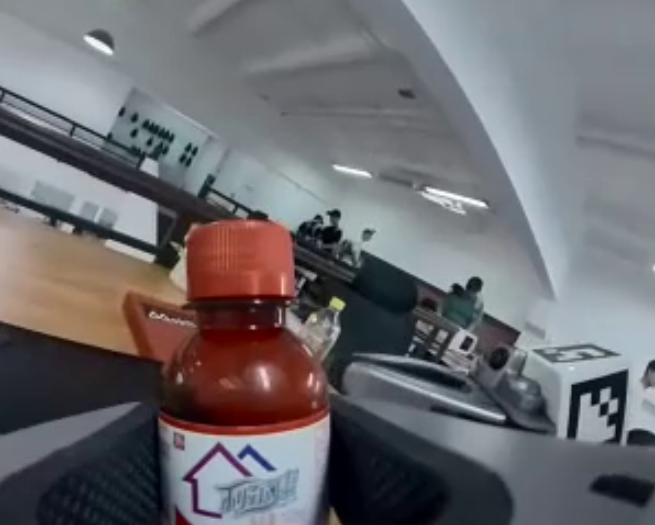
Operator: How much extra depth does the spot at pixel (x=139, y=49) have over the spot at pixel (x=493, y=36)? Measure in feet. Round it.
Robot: 10 ft.
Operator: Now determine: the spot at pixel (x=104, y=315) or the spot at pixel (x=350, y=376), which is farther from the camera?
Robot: The spot at pixel (x=104, y=315).
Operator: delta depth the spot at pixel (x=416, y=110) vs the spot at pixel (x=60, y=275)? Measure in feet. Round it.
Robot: 14 ft.
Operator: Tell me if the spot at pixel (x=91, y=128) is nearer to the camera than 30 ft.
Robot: Yes.
